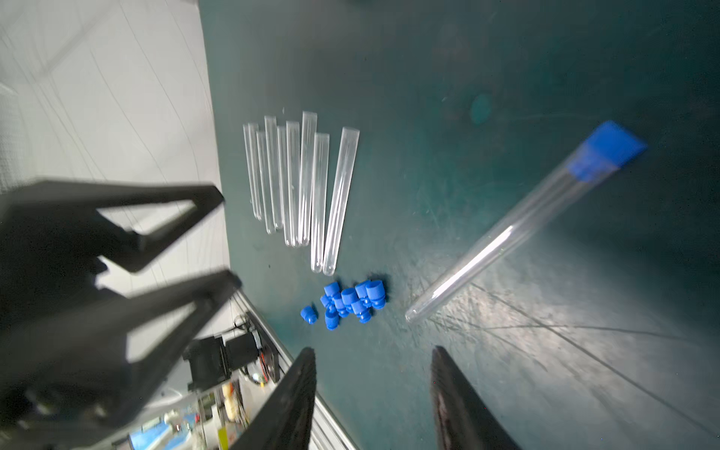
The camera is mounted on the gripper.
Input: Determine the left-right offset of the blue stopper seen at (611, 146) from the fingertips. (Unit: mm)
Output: right 96
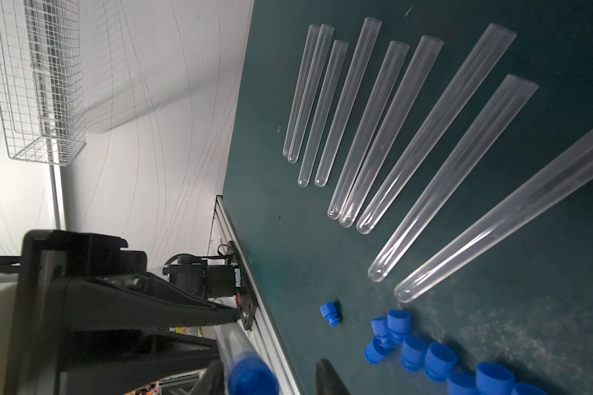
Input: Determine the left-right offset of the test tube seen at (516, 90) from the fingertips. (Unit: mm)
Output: right 141
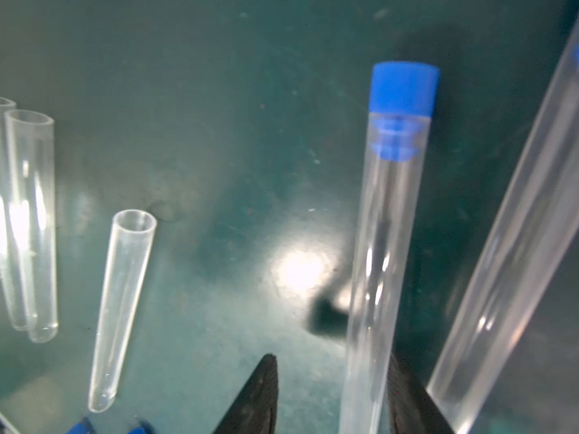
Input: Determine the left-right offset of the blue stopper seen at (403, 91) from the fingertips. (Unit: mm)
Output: right 19
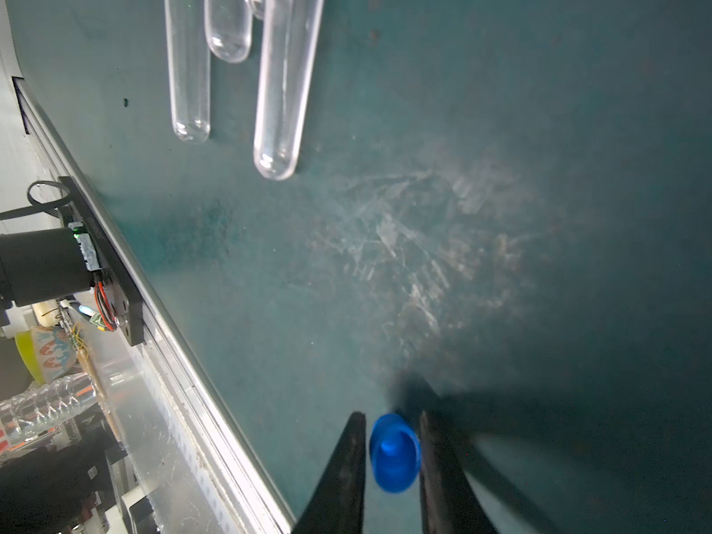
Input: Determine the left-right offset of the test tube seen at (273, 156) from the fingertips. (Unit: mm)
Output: left 42
